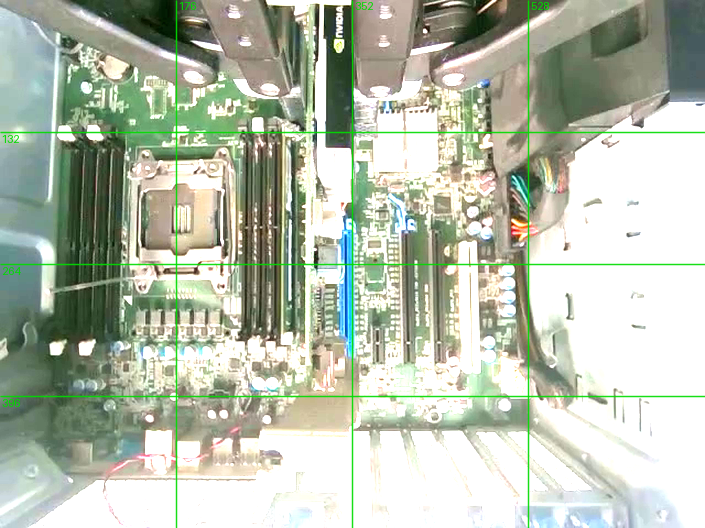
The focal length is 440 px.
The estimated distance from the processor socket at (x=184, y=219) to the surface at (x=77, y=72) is 14 cm.
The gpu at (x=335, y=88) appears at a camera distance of 12 cm.
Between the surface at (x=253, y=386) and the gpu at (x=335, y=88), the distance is 22 cm.
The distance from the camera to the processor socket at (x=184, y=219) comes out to 30 cm.
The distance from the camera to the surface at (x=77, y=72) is 32 cm.
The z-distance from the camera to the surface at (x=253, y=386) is 29 cm.
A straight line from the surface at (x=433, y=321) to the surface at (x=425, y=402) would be 6 cm long.
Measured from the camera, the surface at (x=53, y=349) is 28 cm away.
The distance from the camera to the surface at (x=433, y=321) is 29 cm.
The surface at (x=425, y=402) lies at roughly 29 cm from the camera.
